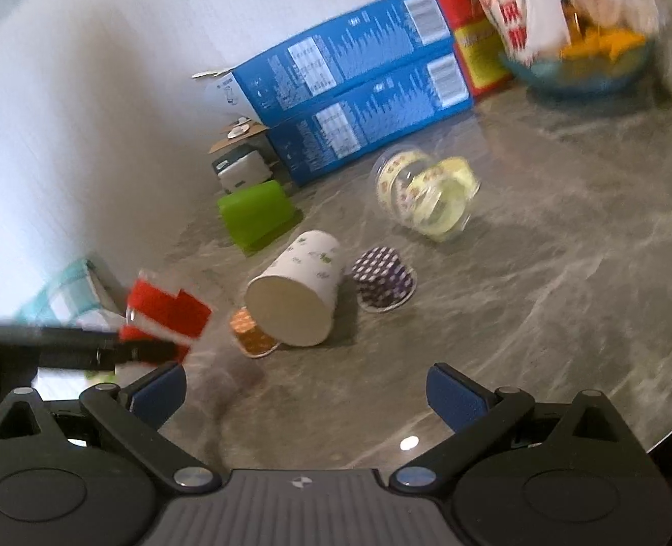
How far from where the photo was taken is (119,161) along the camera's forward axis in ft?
2.37

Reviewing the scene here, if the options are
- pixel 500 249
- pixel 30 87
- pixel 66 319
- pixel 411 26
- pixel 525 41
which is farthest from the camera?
pixel 66 319

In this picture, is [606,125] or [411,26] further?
[411,26]

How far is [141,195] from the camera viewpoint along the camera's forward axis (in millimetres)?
774

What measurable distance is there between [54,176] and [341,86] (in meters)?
0.70

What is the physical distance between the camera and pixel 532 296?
0.772 feet

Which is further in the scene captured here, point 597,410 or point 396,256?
point 396,256

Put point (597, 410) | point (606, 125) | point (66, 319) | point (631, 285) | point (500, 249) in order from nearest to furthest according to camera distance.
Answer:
point (597, 410), point (631, 285), point (500, 249), point (606, 125), point (66, 319)

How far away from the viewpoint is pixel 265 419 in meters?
0.26

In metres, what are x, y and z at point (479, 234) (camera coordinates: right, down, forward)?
(0.123, -0.033, 0.308)

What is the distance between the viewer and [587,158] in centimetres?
30.7

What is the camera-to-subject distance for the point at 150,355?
22.5cm

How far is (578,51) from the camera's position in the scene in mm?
307

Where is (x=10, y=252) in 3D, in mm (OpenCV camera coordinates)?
(-890, -59, 756)

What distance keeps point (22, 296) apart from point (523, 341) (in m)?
1.20

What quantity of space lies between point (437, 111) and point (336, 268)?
1.188 feet

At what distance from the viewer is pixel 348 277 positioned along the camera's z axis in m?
0.34

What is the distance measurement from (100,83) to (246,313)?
0.68 m

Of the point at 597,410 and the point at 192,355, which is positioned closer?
the point at 597,410

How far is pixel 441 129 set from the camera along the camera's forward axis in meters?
0.51

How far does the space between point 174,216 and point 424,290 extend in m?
0.70

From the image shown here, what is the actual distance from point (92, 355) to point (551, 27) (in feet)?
1.88

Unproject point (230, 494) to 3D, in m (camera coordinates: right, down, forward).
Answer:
(-0.016, 0.035, 0.051)
